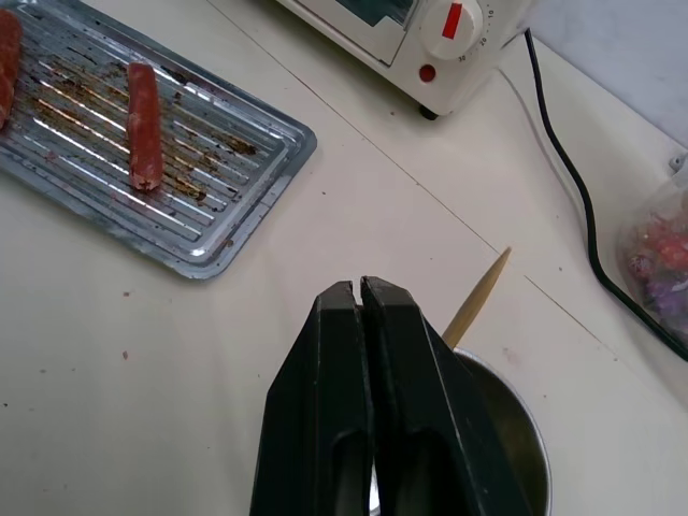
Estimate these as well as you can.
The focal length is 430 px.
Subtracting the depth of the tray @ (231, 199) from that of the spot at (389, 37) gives 0.063 m.
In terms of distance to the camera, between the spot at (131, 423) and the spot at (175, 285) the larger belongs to the spot at (175, 285).
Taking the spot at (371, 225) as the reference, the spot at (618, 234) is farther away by 0.076 m.
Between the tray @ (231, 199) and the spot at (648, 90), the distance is 0.536 m.
